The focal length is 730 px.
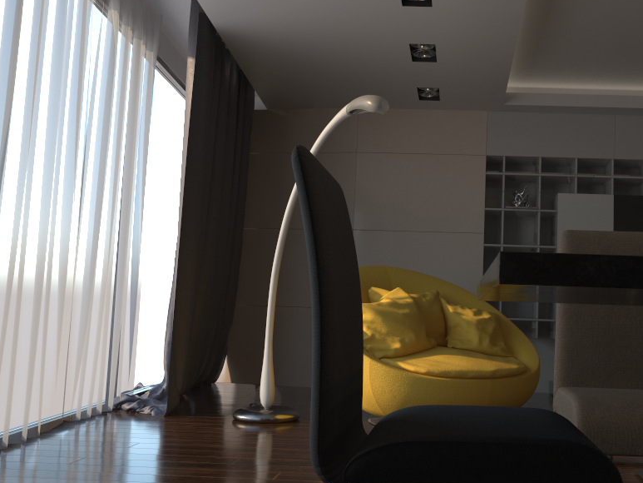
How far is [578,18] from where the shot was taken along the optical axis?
4.71m

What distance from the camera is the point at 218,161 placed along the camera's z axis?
5.74 meters

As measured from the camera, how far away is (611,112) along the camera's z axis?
20.1 feet

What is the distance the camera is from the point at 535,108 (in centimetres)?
621

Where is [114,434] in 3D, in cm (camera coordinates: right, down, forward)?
(-106, 100, 404)

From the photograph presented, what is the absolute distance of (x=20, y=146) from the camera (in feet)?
11.8

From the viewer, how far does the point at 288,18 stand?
4.71 m

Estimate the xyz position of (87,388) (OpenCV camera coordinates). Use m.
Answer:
(-1.33, 0.85, 4.50)

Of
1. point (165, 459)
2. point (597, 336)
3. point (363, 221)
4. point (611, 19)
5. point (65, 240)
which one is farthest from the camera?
point (363, 221)

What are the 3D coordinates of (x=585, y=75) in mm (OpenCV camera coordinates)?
(2167, -1377, 5797)

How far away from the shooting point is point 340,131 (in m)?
6.65

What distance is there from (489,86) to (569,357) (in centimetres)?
395

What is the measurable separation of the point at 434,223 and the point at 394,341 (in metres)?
2.30

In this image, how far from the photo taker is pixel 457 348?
4684 millimetres

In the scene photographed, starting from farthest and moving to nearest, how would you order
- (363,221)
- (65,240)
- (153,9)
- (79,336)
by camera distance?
(363,221)
(153,9)
(79,336)
(65,240)

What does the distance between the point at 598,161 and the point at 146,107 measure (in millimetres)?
3791

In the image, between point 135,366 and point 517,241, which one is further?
point 517,241

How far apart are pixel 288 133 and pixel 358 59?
161 centimetres

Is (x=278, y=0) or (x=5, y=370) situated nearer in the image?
(x=5, y=370)

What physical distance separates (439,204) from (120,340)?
288cm

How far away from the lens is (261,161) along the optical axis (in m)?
6.88

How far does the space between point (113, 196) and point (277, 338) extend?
7.98ft

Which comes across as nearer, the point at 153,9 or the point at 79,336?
the point at 79,336
